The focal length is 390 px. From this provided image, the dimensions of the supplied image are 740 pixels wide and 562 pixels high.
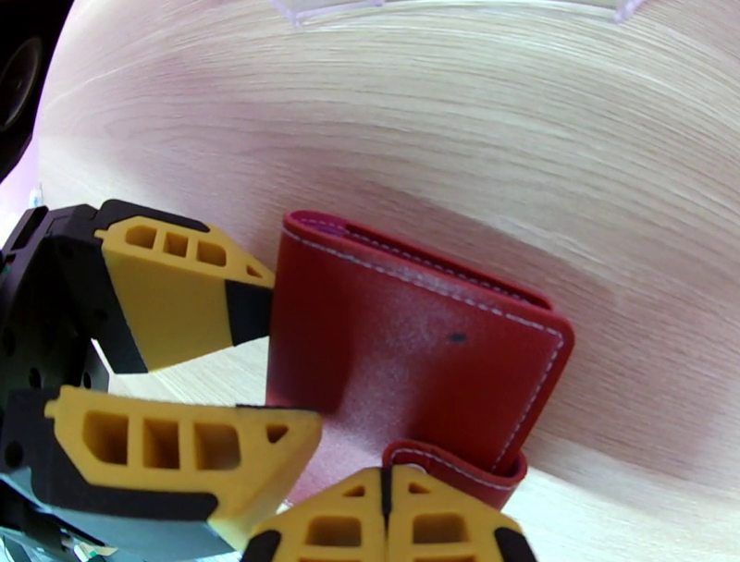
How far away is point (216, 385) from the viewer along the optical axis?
16.1 cm

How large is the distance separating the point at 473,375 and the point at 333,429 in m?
0.046

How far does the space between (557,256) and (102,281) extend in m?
0.122

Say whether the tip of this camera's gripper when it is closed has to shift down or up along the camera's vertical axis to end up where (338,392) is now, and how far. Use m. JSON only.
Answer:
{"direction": "up", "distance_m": 0.023}

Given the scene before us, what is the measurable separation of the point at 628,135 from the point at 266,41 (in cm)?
11.0

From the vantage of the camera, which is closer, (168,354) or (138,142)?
(168,354)

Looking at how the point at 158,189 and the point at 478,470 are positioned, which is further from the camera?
the point at 158,189

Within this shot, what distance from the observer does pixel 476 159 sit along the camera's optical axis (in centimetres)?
8.4

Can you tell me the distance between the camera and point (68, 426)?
0.166ft

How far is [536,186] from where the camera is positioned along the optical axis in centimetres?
7.9

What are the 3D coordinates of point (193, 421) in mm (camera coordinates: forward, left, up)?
(69, 39, -27)

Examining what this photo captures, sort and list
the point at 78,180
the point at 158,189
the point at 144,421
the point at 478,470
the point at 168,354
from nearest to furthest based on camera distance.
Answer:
the point at 144,421
the point at 478,470
the point at 168,354
the point at 158,189
the point at 78,180

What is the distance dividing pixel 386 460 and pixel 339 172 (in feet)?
0.252

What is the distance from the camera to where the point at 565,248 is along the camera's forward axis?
0.259 ft

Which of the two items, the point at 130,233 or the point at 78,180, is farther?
the point at 78,180

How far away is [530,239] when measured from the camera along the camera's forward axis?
8.3 cm

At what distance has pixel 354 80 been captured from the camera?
0.093 metres

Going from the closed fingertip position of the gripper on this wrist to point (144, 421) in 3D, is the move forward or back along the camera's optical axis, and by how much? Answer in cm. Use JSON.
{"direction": "back", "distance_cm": 2.7}

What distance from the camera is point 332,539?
0.071m

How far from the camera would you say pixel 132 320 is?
0.337 ft

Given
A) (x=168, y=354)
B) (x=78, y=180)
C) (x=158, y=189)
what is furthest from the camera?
(x=78, y=180)

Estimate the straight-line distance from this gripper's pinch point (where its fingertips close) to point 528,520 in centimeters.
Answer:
5.0

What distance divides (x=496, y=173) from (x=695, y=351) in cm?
6.5

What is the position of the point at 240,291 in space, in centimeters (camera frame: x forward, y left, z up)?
(10.7, 4.1, 0.0)

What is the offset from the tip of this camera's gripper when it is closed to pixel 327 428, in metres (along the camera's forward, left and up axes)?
(0.015, 0.018, 0.010)

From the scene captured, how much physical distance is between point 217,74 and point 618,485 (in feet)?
0.622

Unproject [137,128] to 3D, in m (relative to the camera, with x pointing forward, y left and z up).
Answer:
(0.154, 0.126, 0.084)
